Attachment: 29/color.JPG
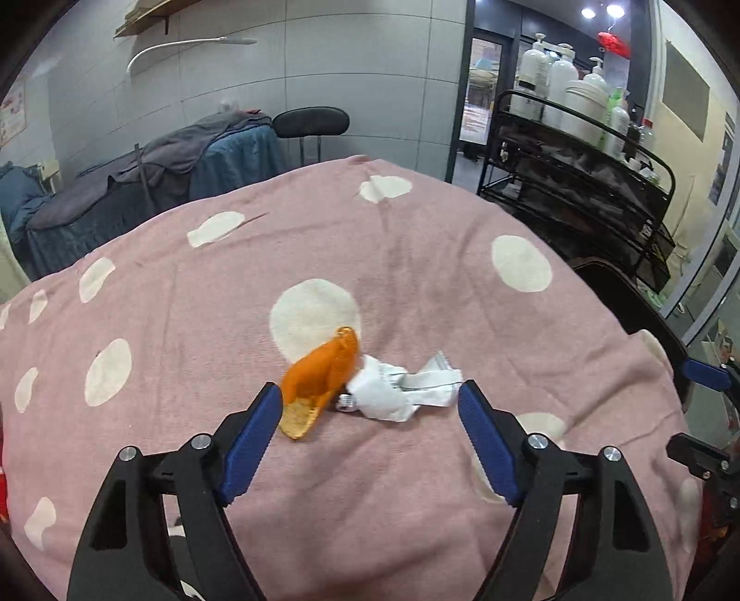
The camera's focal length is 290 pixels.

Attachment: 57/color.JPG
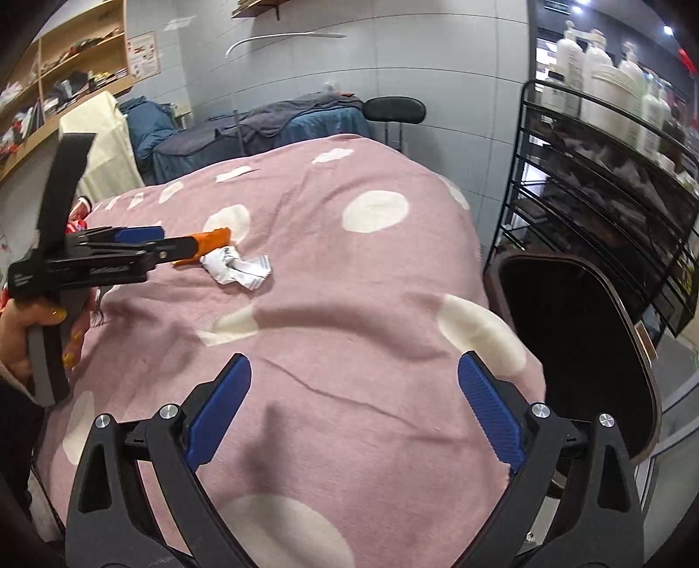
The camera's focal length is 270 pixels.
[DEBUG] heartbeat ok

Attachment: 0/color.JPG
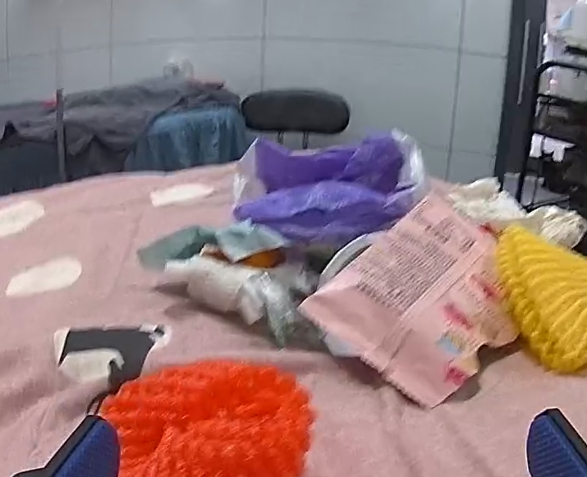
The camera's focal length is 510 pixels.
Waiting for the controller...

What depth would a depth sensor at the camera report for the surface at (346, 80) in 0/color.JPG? Roughly 145.5 centimetres from the viewpoint.
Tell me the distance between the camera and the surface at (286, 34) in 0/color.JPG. About 145.7 centimetres.
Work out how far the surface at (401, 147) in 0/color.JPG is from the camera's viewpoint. I'd estimate 35.3 centimetres.
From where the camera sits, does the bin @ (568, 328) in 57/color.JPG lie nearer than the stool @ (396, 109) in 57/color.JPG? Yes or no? yes
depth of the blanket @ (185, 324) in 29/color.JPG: It's roughly 18.7 centimetres from the lens.
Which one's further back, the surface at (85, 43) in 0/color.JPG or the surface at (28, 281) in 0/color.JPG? the surface at (85, 43) in 0/color.JPG
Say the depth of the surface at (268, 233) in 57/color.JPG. Roughly 30.5 centimetres.
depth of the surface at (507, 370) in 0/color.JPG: Its depth is about 24.3 centimetres.
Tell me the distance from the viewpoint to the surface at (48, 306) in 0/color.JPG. Roughly 34.0 centimetres.
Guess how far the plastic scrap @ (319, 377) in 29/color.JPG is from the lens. About 15.8 centimetres from the camera.
